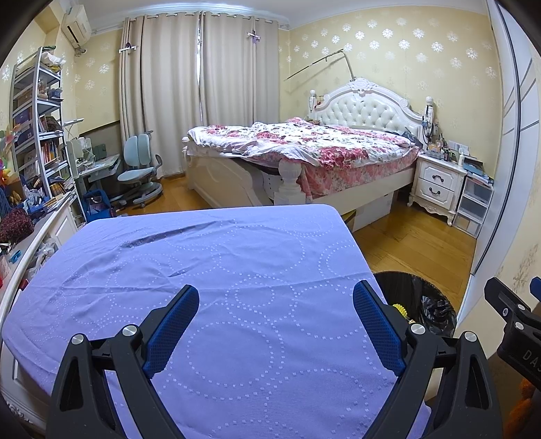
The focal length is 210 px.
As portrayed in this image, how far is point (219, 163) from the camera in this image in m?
1.443

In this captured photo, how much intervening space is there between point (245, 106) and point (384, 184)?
245.7cm

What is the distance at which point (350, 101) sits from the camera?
2.371 meters

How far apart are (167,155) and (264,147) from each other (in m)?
2.244

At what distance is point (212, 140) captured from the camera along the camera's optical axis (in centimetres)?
140.1

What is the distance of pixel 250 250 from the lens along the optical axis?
1.226ft

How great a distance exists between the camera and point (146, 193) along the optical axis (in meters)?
2.189

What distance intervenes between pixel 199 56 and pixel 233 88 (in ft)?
2.484

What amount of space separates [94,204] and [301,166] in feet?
6.381

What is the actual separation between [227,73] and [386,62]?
2.190 m

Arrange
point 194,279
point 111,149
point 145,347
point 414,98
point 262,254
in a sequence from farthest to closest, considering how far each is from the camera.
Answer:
point 111,149, point 414,98, point 262,254, point 194,279, point 145,347

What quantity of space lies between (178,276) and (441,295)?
23.03 inches

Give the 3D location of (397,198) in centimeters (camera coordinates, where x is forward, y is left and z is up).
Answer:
(190.3, -129.7, 23.4)

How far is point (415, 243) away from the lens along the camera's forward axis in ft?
4.341

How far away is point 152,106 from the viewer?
7.209 feet

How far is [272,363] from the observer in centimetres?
19.2

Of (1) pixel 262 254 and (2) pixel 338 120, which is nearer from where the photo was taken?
(1) pixel 262 254

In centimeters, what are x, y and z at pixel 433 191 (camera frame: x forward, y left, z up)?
(157.6, -153.9, 28.4)

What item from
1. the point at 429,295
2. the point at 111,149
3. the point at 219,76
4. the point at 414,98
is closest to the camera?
the point at 429,295

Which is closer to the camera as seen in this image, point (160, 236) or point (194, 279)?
point (194, 279)

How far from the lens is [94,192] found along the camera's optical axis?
1.518 meters

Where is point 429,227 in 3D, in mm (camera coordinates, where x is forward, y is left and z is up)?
(1491, -1405, -56)

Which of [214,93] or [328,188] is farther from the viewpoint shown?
[214,93]
